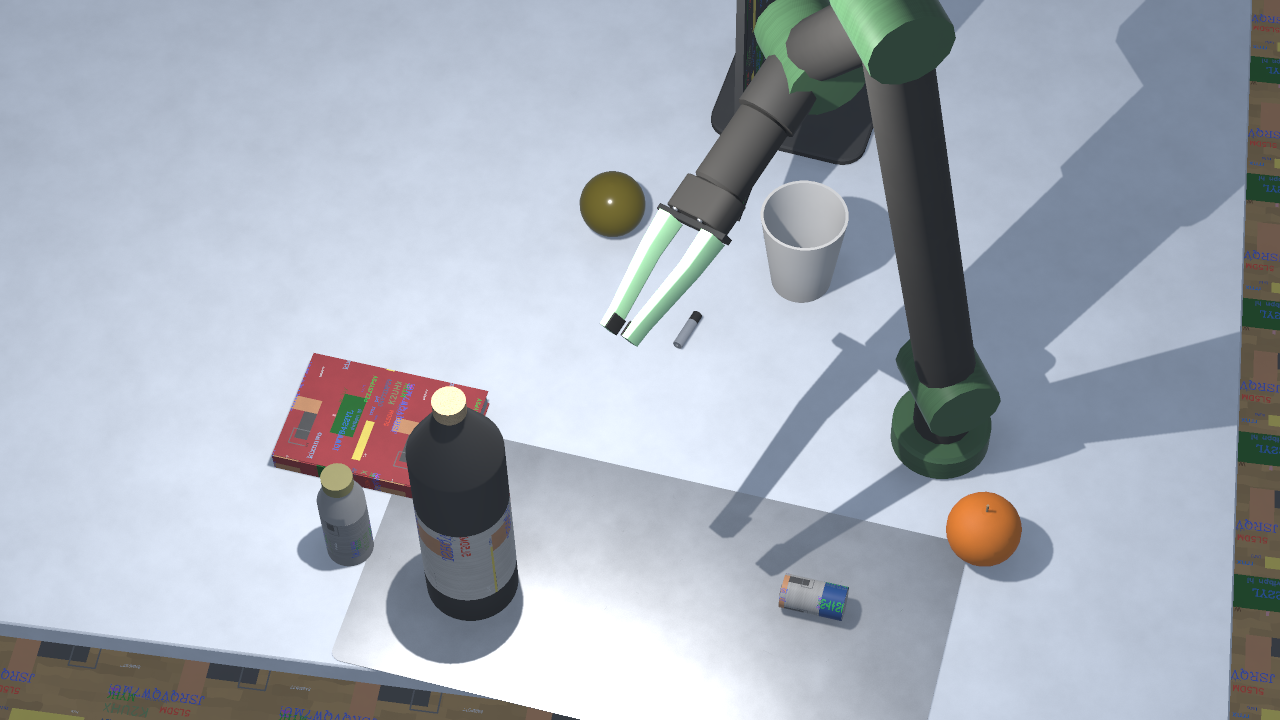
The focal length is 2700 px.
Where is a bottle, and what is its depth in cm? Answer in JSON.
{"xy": [344, 516], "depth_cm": 251.7}
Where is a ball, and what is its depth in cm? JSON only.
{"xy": [612, 204], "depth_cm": 275.8}
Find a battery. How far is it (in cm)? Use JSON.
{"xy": [813, 597], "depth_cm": 252.8}
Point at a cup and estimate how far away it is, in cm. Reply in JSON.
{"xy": [803, 238], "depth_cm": 277.1}
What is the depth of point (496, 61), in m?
2.949
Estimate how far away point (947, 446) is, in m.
2.616
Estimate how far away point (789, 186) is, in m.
2.712
